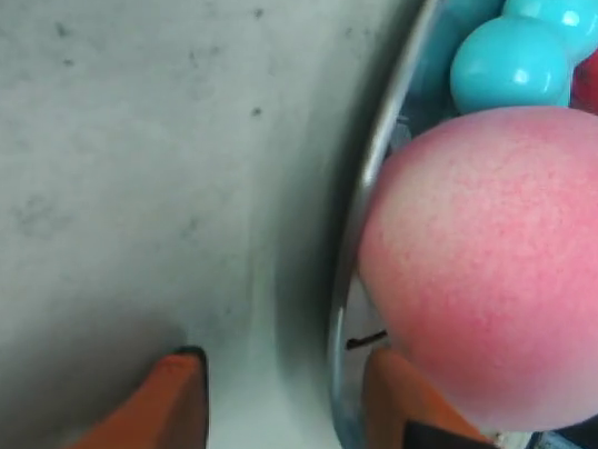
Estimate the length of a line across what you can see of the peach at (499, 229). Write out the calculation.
Actual size ~ 7.2 cm
Opposite edges: (499, 109), (499, 430)
Size in the image = 430 - 109 = 321 px
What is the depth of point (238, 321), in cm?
13.1
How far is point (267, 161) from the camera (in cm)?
11.8
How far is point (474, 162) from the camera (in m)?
0.115
